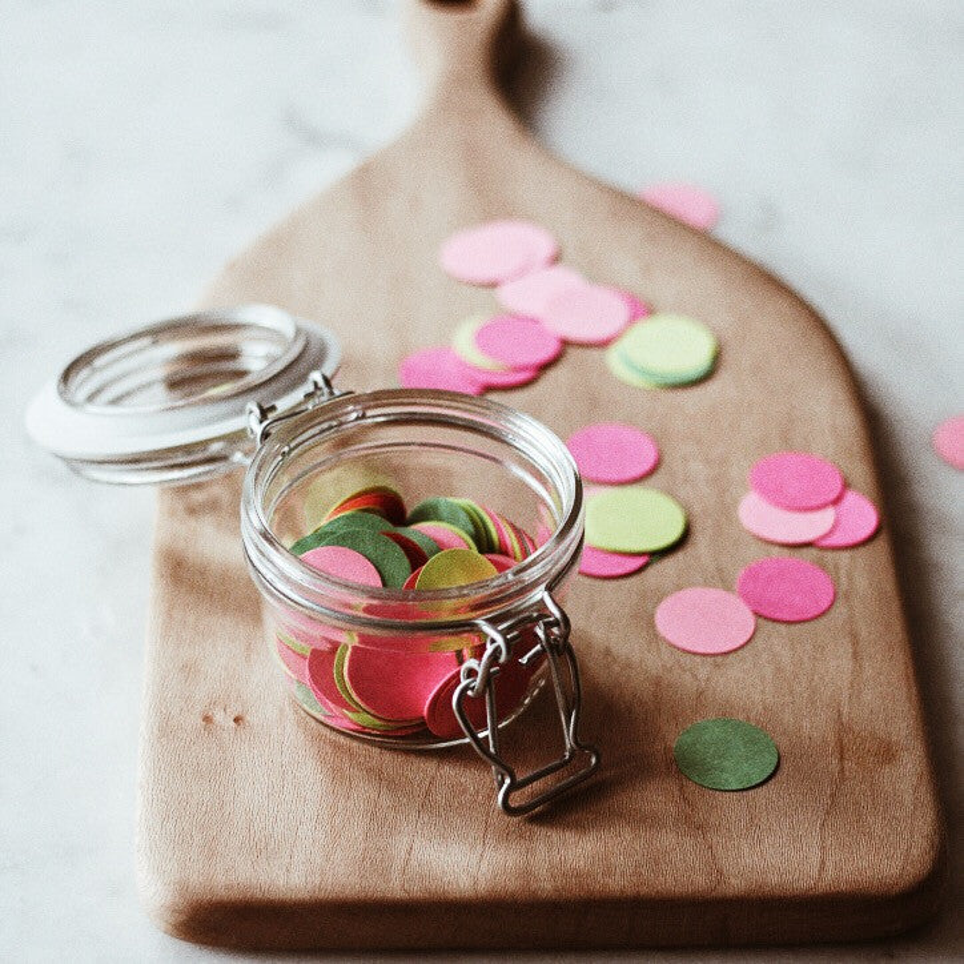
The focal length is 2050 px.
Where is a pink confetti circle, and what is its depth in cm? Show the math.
Position in the image: (497, 252)
Endpoints: (440, 260), (557, 244)
Size in the image = √((557 − 440)² + (260 − 244)²) = 118 px
Physical size ≈ 3.2 cm
Depth = focal length × physical size / size in the image = 2050 × 3.2 / 118 = 55.6 cm
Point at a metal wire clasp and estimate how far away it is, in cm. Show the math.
Position in the image: (563, 699)
Endpoints: (531, 808), (545, 593)
Size in the image = √((545 − 531)² + (808 − 593)²) = 215 px
Physical size ≈ 4.1 cm
Depth = focal length × physical size / size in the image = 2050 × 4.1 / 215 = 39.1 cm
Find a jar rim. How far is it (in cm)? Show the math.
Position in the image: (401, 599)
Endpoints: (241, 519), (582, 498)
Size in the image = √((582 − 241)² + (519 − 498)²) = 342 px
Physical size ≈ 6.7 cm
Depth = focal length × physical size / size in the image = 2050 × 6.7 / 342 = 40.2 cm
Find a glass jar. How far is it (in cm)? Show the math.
Position in the image: (332, 462)
Endpoints: (116, 338), (595, 750)
Size in the image = √((595 − 116)² + (750 − 338)²) = 632 px
Physical size ≈ 13.3 cm
Depth = focal length × physical size / size in the image = 2050 × 13.3 / 632 = 43.1 cm
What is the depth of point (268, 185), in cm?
62.7
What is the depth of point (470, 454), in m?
0.444
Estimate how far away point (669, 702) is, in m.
0.423
